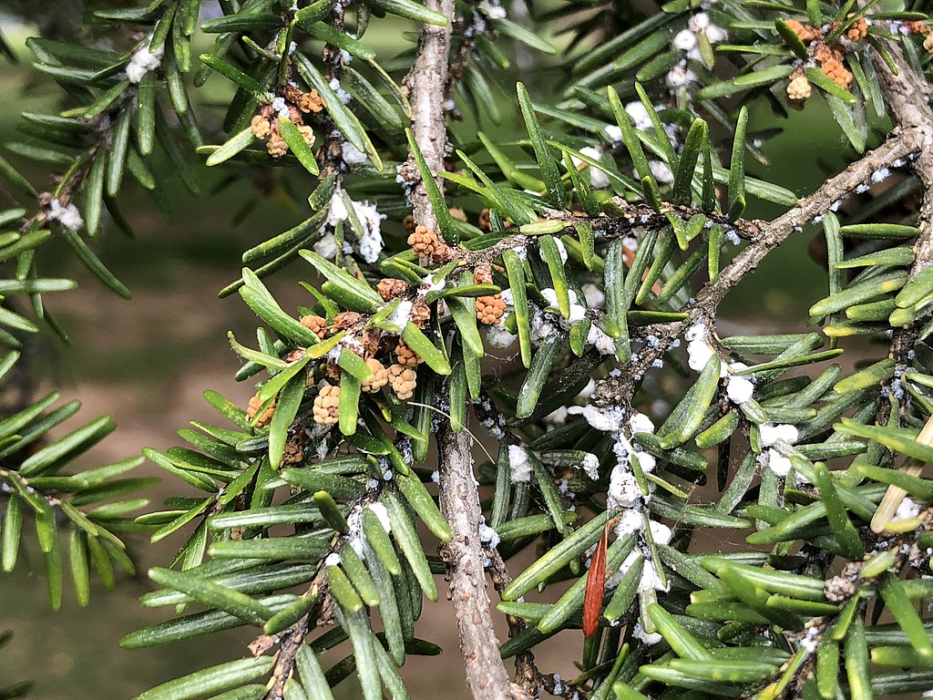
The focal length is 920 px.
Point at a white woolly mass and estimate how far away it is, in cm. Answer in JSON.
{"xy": [364, 221], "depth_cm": 12.2}
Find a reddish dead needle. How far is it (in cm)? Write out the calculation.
Position in the image: (595, 584)
Opposite edges: (588, 636), (607, 522)
Apparent span = sqrt((607 - 588)**2 + (636 - 522)**2) = 116 px
Real span ~ 1.3 cm
Depth = focal length * real span / apparent span = 920 * 1.3 / 116 = 10.3 cm
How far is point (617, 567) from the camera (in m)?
0.10
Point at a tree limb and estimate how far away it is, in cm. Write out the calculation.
Position in the image: (774, 239)
Opposite edges: (625, 379), (914, 129)
Apparent span = sqrt((914 - 625)**2 + (379 - 129)**2) = 382 px
Real span ~ 4.5 cm
Depth = focal length * real span / apparent span = 920 * 4.5 / 382 = 10.8 cm
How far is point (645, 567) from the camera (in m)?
0.10
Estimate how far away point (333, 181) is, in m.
0.12
